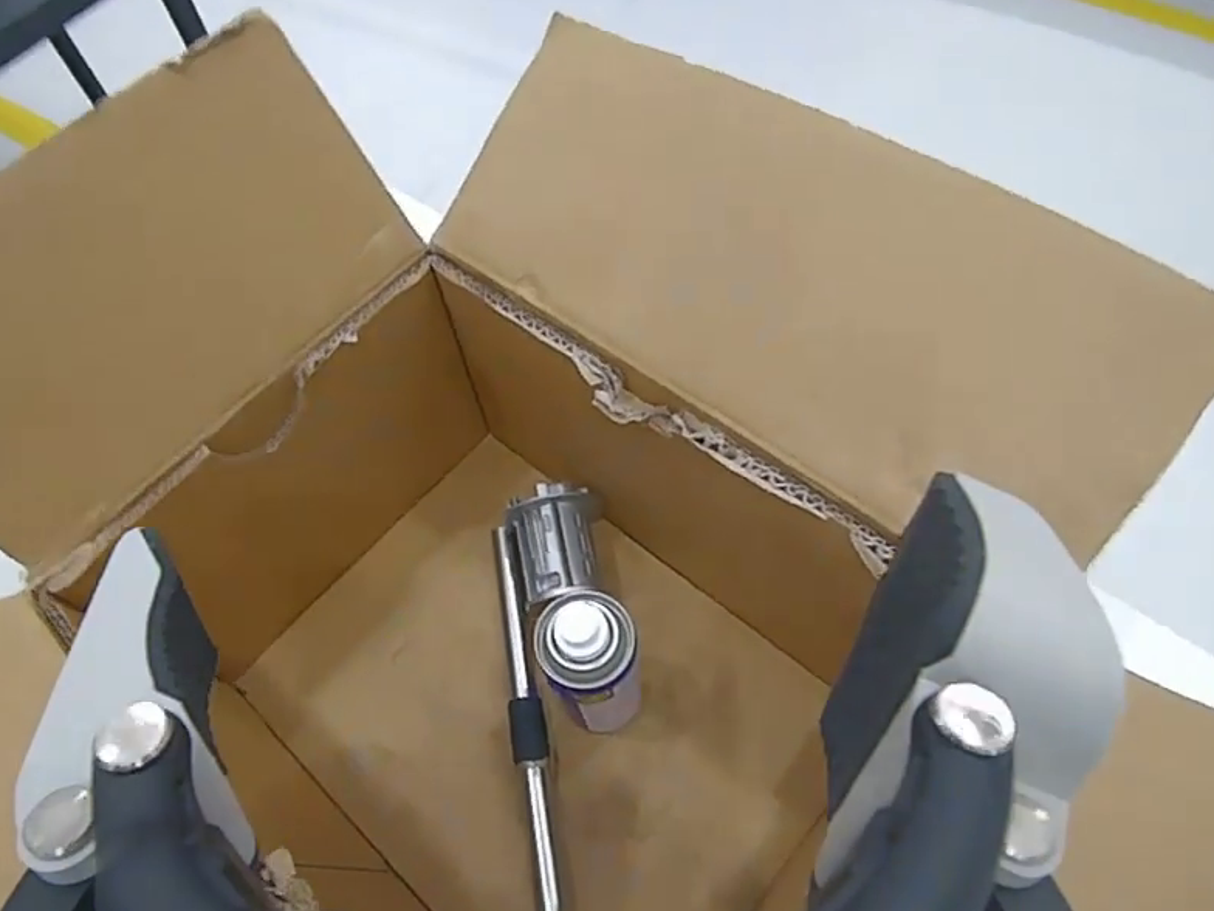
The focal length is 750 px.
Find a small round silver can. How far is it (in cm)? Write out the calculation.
Location: (587, 642)
Endpoints: (539, 664), (636, 658)
Span in pixels = √((636 − 539)² + (664 − 658)²) = 97 px
Actual span ≈ 3.9 cm
Depth = focal length × actual span / span in pixels = 750 × 3.9 / 97 = 30.2 cm
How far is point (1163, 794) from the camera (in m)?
0.201
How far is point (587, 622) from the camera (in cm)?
30.8
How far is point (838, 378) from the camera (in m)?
0.276
